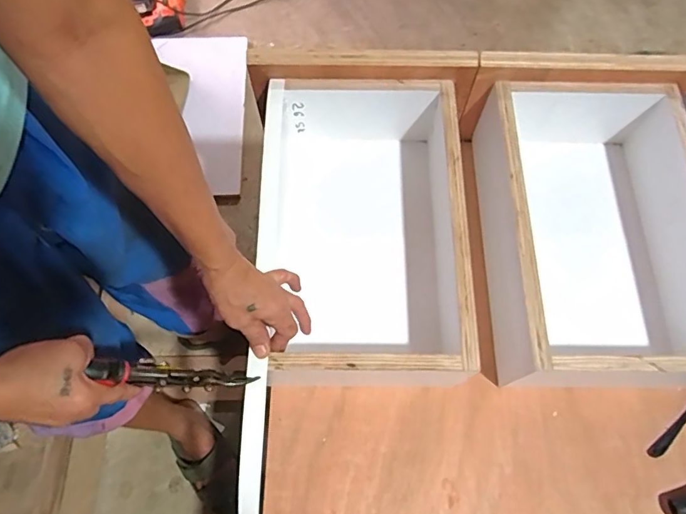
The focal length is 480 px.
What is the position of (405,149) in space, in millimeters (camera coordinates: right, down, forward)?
(104, -176, 789)

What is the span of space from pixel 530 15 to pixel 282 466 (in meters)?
1.616

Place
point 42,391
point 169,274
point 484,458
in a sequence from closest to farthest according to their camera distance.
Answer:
point 42,391 → point 484,458 → point 169,274

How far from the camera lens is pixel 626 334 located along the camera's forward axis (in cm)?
67.5

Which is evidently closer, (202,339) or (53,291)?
(53,291)

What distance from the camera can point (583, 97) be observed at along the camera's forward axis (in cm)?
75.7

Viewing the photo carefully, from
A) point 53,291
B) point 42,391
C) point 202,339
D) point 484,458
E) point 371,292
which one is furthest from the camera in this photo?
point 202,339

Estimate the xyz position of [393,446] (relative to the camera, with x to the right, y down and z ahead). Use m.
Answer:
(0.067, 0.254, 0.630)

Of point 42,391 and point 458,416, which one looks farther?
point 458,416

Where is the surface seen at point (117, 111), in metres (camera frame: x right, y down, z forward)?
(-0.153, -0.098, 0.329)

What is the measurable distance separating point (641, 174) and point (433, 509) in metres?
0.573

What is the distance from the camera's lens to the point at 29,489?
2.639 feet

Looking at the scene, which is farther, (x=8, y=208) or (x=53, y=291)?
(x=53, y=291)

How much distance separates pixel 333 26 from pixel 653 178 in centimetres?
116.5

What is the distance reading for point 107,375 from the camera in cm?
45.7

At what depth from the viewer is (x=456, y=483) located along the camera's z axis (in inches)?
23.79

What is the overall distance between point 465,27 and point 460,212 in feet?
3.911

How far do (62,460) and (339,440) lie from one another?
0.587 meters

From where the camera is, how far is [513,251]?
0.631 metres

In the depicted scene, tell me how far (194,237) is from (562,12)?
1608 mm

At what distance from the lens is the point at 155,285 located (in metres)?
0.803

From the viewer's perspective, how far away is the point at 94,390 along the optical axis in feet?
1.439

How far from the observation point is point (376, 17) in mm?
1595
